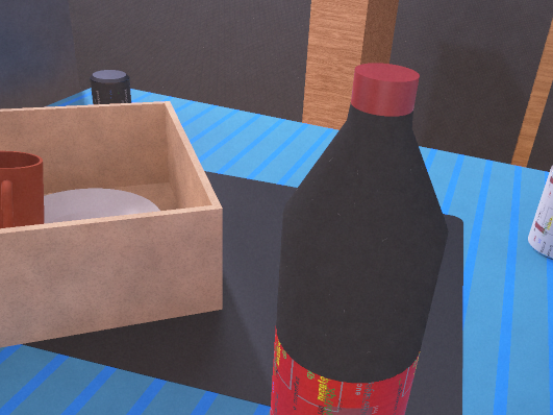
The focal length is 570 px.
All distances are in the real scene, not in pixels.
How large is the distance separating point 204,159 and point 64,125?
23.1 cm

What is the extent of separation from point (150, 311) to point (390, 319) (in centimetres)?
33.6

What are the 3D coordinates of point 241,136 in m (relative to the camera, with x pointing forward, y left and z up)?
(0.999, 0.061, 0.124)

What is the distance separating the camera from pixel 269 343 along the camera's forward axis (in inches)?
21.52

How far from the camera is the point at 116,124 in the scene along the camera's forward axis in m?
0.761

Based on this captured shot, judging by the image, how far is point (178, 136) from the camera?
0.684 meters

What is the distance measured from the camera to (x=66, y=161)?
764mm

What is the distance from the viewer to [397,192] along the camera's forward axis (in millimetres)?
264

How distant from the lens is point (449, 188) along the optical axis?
2.834ft

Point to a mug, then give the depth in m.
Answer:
(6, 188), 0.574 m

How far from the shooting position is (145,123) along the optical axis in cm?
77.3

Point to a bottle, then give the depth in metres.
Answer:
(354, 295), 0.273 metres

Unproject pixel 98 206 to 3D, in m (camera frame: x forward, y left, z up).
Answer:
(0.739, 0.228, 0.000)

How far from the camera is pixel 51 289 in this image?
1.689ft
